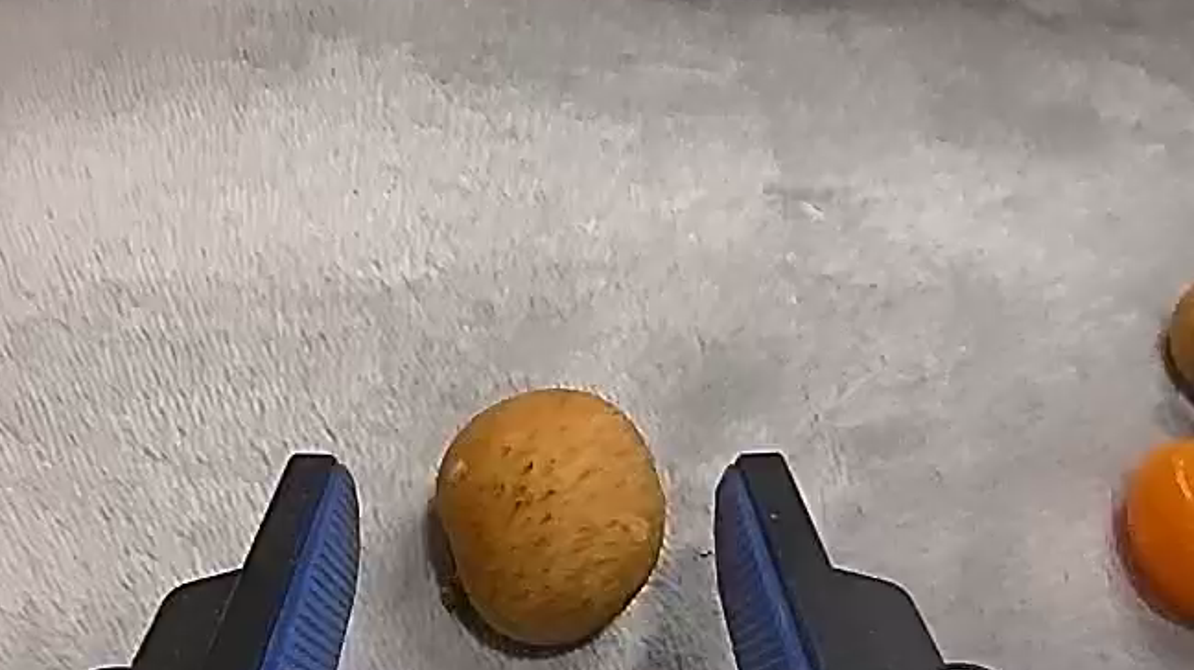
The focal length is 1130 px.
The breadth of the brown speckled fruit at column 544, row 479 is about 2.5 cm.
Seen from the camera, the brown speckled fruit at column 544, row 479 lies at a depth of 12.2 cm.
